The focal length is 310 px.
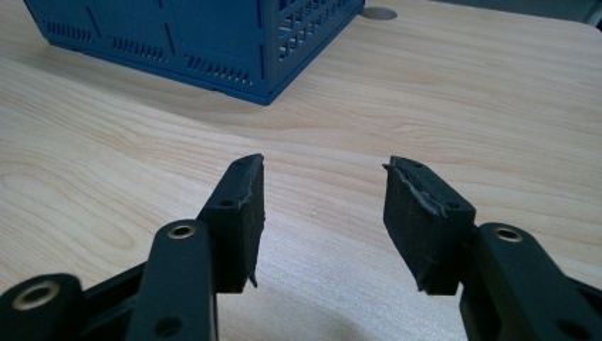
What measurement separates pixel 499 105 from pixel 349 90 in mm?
119

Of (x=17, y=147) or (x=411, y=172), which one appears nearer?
(x=411, y=172)

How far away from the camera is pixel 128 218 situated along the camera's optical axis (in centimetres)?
16.2

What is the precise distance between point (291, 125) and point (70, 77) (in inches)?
7.89

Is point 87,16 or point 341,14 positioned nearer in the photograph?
point 87,16

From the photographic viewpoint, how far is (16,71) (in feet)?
0.874

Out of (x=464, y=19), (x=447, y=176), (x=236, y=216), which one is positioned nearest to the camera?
(x=236, y=216)

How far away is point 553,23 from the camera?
1.231 ft

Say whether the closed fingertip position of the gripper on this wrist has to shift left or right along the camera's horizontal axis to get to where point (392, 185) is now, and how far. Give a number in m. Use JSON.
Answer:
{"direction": "right", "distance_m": 0.020}

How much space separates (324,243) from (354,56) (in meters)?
0.211

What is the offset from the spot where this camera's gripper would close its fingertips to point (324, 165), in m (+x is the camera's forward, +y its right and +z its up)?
(0.080, 0.006, 0.009)

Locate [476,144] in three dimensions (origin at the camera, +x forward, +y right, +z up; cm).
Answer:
(21.1, 12.1, 1.8)

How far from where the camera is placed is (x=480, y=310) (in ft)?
0.215

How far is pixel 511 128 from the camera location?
0.224 meters

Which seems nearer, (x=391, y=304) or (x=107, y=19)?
(x=391, y=304)

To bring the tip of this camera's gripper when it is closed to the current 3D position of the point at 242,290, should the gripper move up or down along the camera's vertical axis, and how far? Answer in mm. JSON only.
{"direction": "down", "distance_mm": 24}

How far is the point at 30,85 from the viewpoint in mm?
251

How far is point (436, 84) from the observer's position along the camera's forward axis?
0.265 meters

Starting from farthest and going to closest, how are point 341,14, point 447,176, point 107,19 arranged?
point 341,14 → point 107,19 → point 447,176

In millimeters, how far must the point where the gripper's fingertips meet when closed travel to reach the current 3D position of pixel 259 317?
63

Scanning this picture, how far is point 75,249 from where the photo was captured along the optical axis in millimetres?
149

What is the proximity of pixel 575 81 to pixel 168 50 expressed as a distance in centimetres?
35.3

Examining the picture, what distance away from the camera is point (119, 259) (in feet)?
0.477

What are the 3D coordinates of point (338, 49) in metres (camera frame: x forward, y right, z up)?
(0.310, 0.038, 0.122)

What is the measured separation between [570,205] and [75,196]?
279 mm

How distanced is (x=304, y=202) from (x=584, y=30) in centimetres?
42.0

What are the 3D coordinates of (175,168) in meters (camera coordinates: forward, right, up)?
(0.188, -0.076, 0.001)
